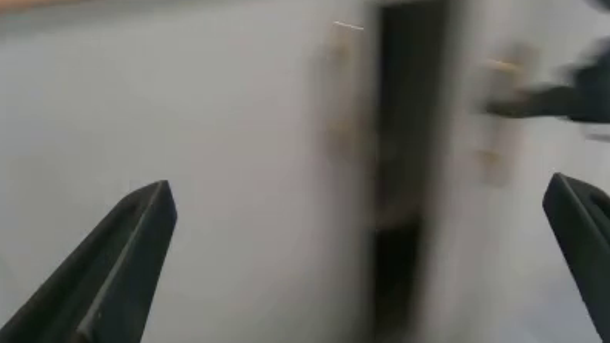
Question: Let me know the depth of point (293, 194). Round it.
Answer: About 55 cm.

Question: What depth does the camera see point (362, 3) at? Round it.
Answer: Around 45 cm.

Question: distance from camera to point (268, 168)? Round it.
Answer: It's about 52 cm away.

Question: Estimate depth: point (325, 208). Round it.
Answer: Somewhere near 59 cm.

